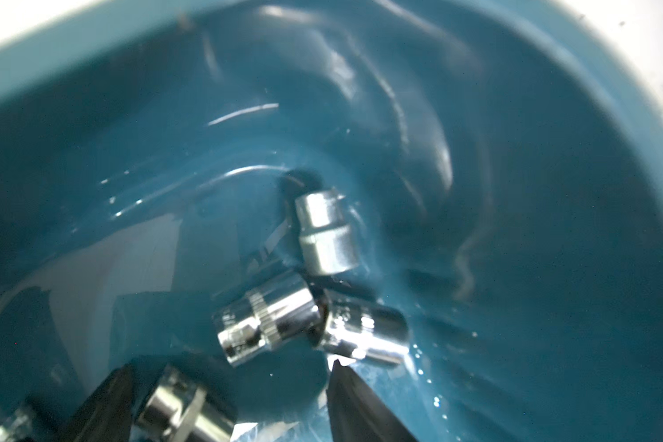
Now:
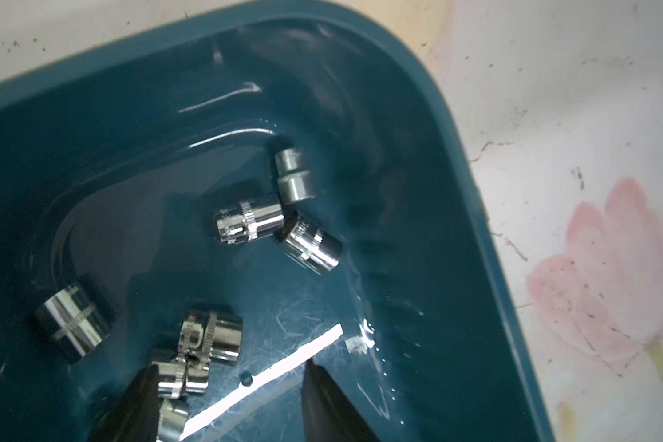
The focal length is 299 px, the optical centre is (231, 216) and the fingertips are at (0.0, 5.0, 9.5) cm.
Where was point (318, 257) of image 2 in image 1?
[377, 351]
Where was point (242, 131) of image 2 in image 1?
[241, 170]
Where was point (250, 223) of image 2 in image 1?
[267, 327]
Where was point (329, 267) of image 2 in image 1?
[395, 360]
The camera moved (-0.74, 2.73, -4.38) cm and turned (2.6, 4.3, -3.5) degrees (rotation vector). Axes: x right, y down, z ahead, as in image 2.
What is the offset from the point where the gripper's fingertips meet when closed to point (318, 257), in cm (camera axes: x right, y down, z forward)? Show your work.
In image 1: (377, 351)
Lens distortion: small
With the camera's turn undone = (377, 351) rotated by (-2.6, -4.3, 3.5) degrees = (344, 371)
Parallax in y = 371 − 257 = 114 px
Pixels from centre = 371 − 216 = 155 px
Depth = (focal length × move down − pixels from centre × move ahead) / parallax = (299 × 2.73 − 155 × (-4.38)) / 114 = (816.27 − (-678.9)) / 114 = 1495.17 / 114 = 13.1 cm
Right of the camera = (x − centre x) × depth / focal length = (318 − 231) × 13.1 / 299 = 3.8 cm
Down from the camera = (y − centre y) × depth / focal length = (257 − 216) × 13.1 / 299 = 1.8 cm
From the fingertips = (right, down, depth) − fingertips = (3.8, 1.8, 13.1) − (0.0, 5.0, 9.5) = (3.8, -3.2, 3.6) cm
Between the fingers? no
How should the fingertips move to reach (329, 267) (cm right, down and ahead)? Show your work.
In image 1: (395, 360)
Lens distortion: small
With the camera's turn undone = (395, 360) rotated by (-2.6, -4.3, 3.5) degrees = (361, 380)
Parallax in y = 380 − 267 = 113 px
Pixels from centre = 380 − 216 = 164 px
Depth = (focal length × move down − pixels from centre × move ahead) / parallax = (299 × 2.73 − 164 × (-4.38)) / 113 = (816.27 − (-718.32)) / 113 = 1534.59 / 113 = 13.6 cm
Right of the camera = (x − centre x) × depth / focal length = (329 − 231) × 13.6 / 299 = 4.5 cm
Down from the camera = (y − centre y) × depth / focal length = (267 − 216) × 13.6 / 299 = 2.3 cm
From the fingertips = (right, down, depth) − fingertips = (4.5, 2.3, 13.6) − (0.0, 5.0, 9.5) = (4.5, -2.7, 4.1) cm
Between the fingers? no
